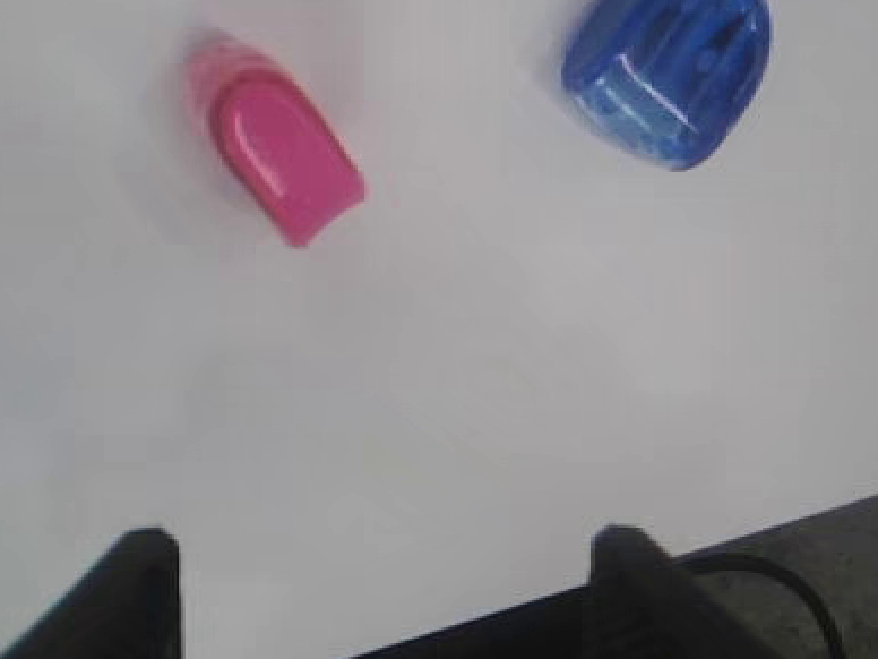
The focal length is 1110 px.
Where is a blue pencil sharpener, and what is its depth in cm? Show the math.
Pixel: (664, 69)
Endpoints: (598, 4), (747, 103)
Span in the image = sqrt((747 - 598)^2 + (103 - 4)^2) = 179 px
Real span: about 3.8 cm
Depth = focal length * real span / span in the image = 1110 * 3.8 / 179 = 23.6 cm
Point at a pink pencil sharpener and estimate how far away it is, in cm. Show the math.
Pixel: (270, 132)
Endpoints: (228, 165), (309, 102)
Span in the image = sqrt((309 - 228)^2 + (165 - 102)^2) = 103 px
Real span: about 1.8 cm
Depth = focal length * real span / span in the image = 1110 * 1.8 / 103 = 19.4 cm
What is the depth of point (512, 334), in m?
0.258
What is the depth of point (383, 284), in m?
0.246
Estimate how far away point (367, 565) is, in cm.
26.8
